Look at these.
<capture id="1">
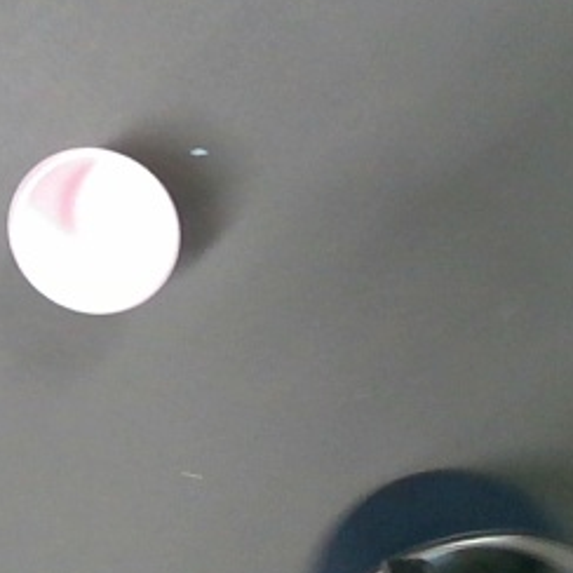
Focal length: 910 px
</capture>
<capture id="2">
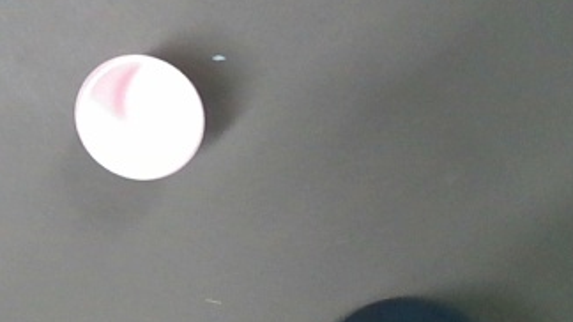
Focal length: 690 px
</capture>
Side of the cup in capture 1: left.
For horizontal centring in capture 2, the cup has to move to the right.
